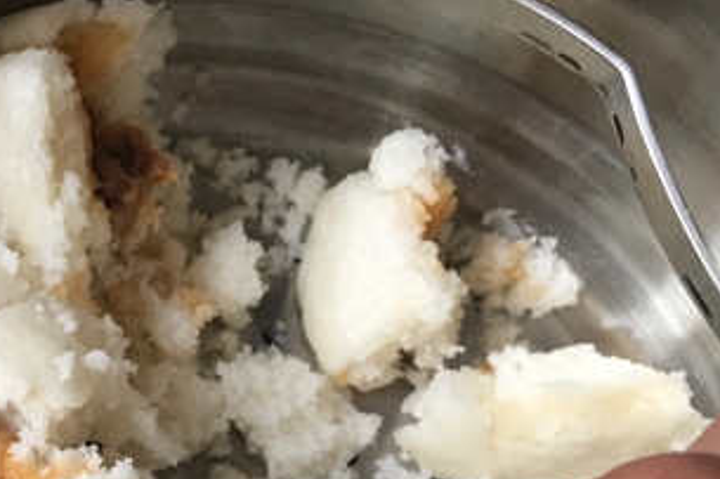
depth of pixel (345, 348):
305 mm
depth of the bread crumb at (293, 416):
308 mm
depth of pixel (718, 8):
272 mm
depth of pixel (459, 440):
303 mm
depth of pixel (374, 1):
303 mm
